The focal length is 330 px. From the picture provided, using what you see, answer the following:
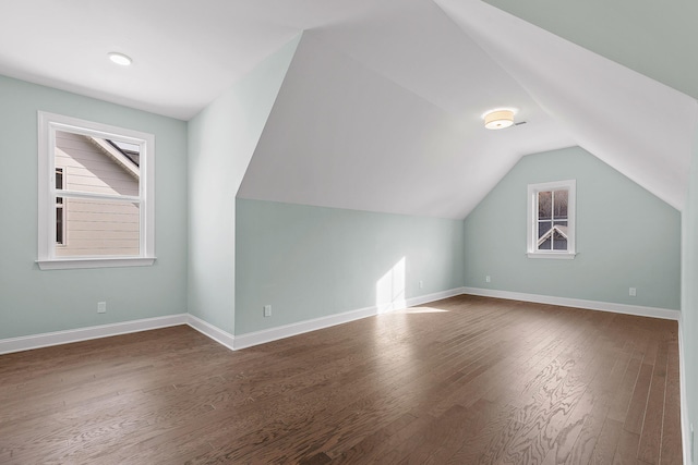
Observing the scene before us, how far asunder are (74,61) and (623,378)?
5.37 m

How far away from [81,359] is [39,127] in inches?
93.3

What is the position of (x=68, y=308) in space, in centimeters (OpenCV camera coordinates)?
(-300, 82, 352)

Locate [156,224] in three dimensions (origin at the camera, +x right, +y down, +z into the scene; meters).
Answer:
(-2.44, -0.10, 4.16)

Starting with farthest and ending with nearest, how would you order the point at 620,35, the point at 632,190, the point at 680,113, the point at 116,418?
1. the point at 632,190
2. the point at 116,418
3. the point at 680,113
4. the point at 620,35

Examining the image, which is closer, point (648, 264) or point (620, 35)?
point (620, 35)

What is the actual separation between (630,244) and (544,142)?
198 cm

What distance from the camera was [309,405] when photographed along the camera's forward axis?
2.22 metres

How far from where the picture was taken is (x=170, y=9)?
2.21 m

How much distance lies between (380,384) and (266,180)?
223 cm

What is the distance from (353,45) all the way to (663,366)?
3860 mm

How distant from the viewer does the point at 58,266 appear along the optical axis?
3.46 m

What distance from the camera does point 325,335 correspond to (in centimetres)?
381

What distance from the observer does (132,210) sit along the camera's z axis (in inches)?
162

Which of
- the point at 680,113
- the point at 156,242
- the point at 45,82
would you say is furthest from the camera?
the point at 156,242

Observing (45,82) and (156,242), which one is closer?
(45,82)

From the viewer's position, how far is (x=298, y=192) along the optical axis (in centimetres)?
378

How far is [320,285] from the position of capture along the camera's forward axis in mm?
4152

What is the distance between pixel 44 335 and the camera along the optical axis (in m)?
3.38

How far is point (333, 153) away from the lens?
11.8ft

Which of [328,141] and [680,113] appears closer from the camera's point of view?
[680,113]

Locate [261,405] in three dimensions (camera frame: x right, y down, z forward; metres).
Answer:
(-0.60, 1.18, 2.23)

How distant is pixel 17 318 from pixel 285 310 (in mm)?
2598
